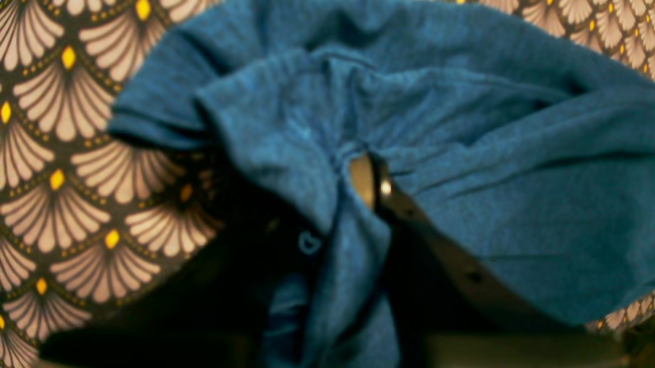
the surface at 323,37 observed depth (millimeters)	97
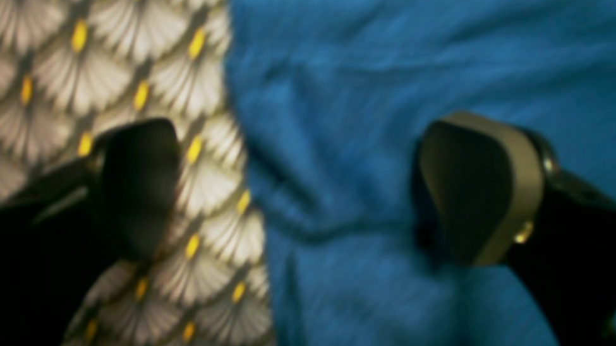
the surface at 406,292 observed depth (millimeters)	130
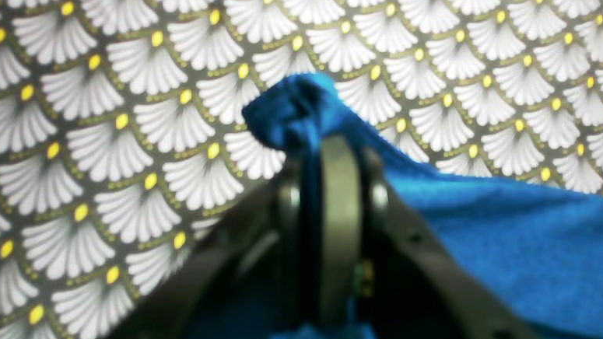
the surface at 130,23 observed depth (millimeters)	193
